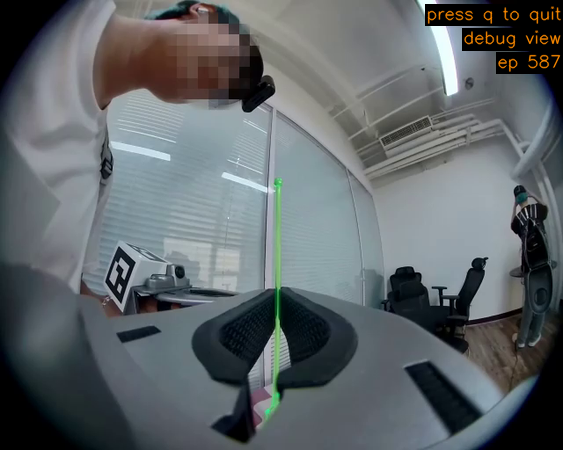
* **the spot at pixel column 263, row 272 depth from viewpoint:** 0.52 meters
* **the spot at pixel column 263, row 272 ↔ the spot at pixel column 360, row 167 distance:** 2.36 meters
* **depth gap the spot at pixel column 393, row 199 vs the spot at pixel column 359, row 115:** 0.41 meters
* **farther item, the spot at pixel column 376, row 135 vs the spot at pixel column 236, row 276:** the spot at pixel column 376, row 135
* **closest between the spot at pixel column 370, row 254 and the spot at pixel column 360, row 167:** the spot at pixel column 370, row 254
